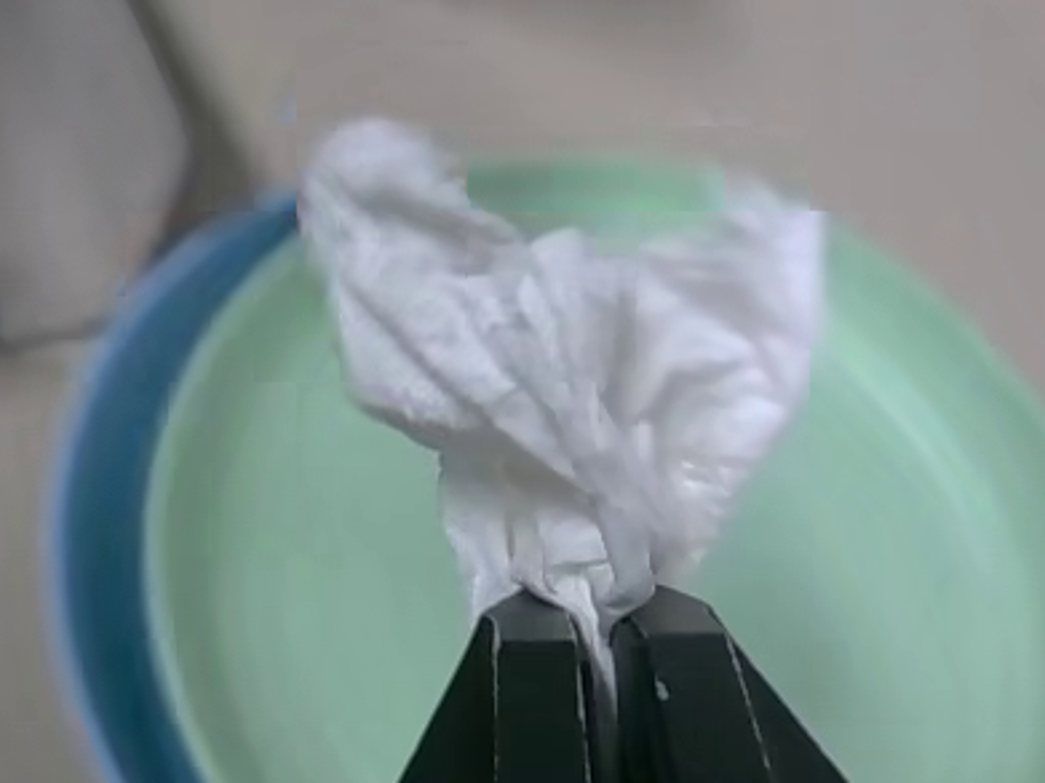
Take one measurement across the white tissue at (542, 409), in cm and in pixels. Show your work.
Real span ~ 4.3 cm
Endpoints: (348, 378), (770, 446)
Apparent span = sqrt((770 - 348)**2 + (446 - 378)**2) = 427 px
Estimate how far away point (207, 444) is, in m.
0.20
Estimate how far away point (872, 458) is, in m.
0.24
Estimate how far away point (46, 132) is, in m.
0.24
